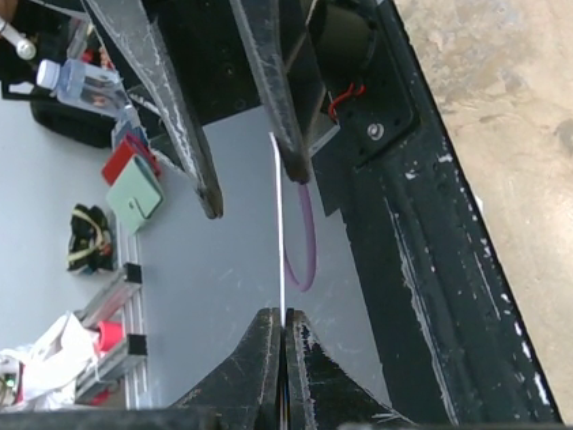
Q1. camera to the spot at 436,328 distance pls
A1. The camera is 14.2 in from the spot at 436,328.

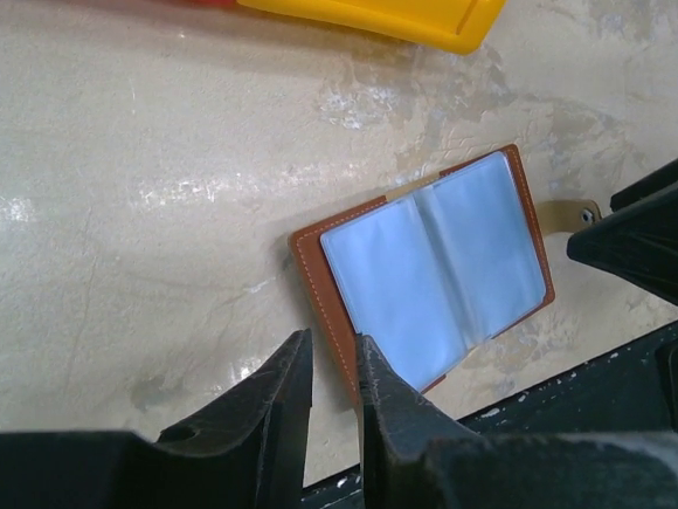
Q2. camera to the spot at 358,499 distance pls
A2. The camera is 9.2 in from the spot at 358,499.

